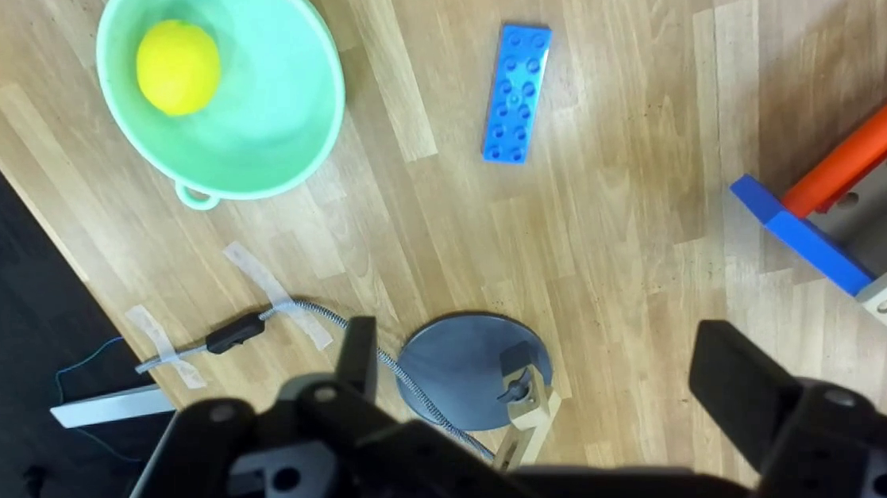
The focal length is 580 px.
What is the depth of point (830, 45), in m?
0.394
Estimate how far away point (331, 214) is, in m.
0.476
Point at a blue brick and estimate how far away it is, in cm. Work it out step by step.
Position in the image: (522, 54)
Opposite edges: (504, 162), (528, 26)
Size in the image = sqrt((528 - 504)^2 + (162 - 26)^2) = 138 px
True size: about 9.5 cm
Distance = focal length * true size / size in the image = 580 * 9.5 / 138 = 39.9 cm
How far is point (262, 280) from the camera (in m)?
0.513
